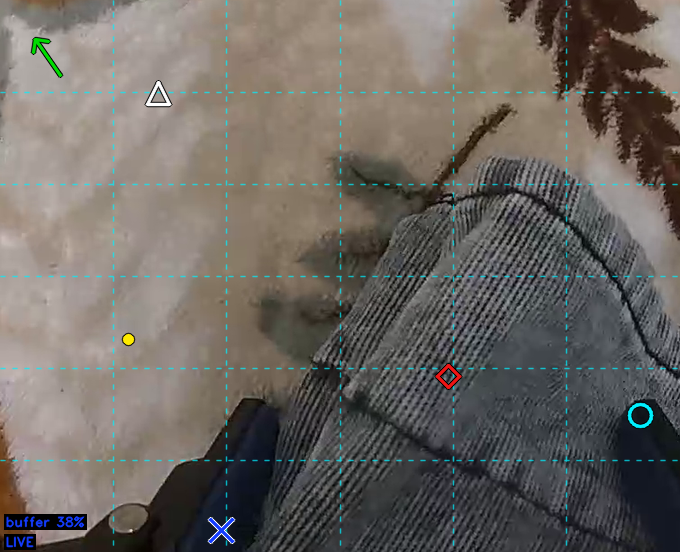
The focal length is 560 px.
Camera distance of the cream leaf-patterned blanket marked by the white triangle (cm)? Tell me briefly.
The cream leaf-patterned blanket marked by the white triangle sits about 14.2 centimeters away.

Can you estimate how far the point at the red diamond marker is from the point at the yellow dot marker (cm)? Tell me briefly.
~7.5 centimeters

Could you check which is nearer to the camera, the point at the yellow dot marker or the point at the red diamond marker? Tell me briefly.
The point at the red diamond marker is the nearer one.

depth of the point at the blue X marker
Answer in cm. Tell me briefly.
Looks like 8.0 centimeters.

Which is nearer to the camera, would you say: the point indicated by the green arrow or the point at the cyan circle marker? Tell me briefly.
The point at the cyan circle marker is nearer the lens.

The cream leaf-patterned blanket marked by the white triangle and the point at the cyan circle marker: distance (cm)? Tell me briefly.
roughly 14.2 centimeters

